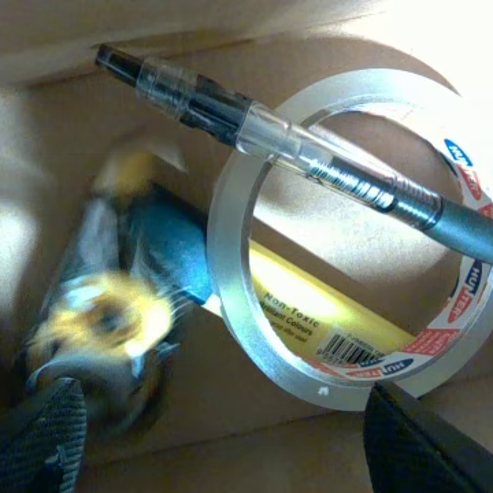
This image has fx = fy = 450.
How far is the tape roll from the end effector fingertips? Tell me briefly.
91mm from the fingertips.
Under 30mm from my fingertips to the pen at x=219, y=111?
No.
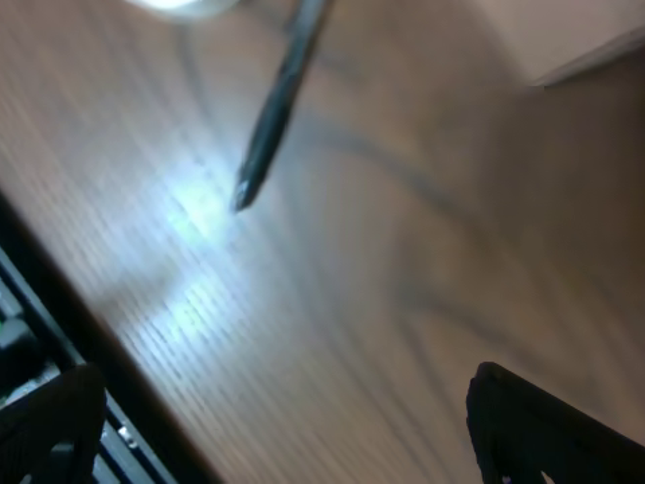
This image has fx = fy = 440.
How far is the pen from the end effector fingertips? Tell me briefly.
150mm from the fingertips.
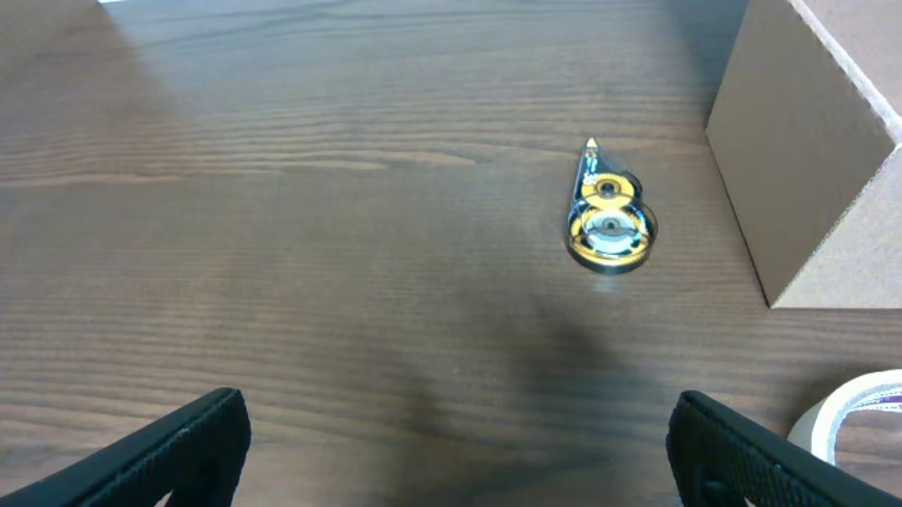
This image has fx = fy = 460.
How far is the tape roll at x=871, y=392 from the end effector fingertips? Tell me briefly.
173mm from the fingertips.
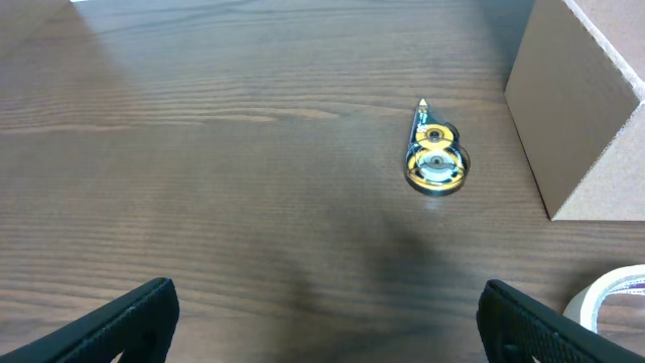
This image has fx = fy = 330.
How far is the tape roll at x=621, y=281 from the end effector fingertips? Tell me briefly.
172mm from the fingertips.
